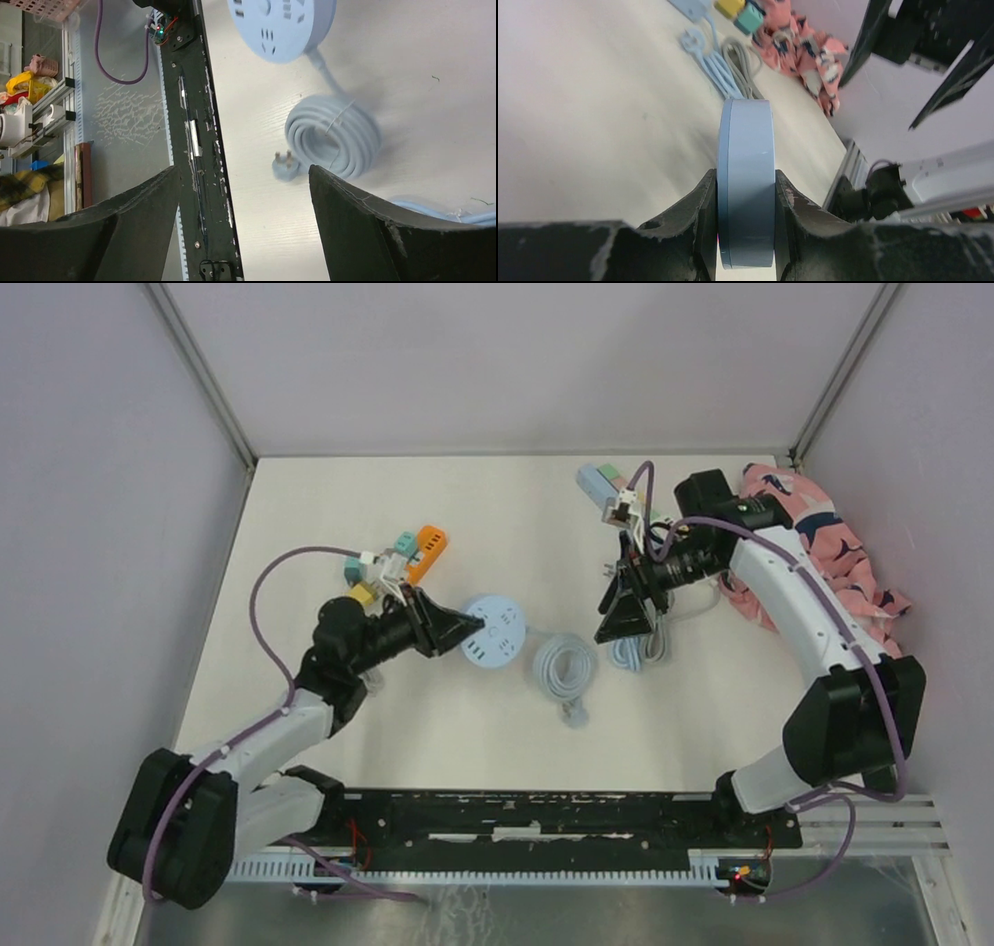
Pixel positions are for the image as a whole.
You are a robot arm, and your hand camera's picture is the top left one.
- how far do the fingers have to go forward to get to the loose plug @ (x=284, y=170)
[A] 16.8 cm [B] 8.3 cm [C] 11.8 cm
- [C] 11.8 cm
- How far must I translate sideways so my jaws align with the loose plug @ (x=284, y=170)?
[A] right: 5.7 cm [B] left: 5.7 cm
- [A] right: 5.7 cm
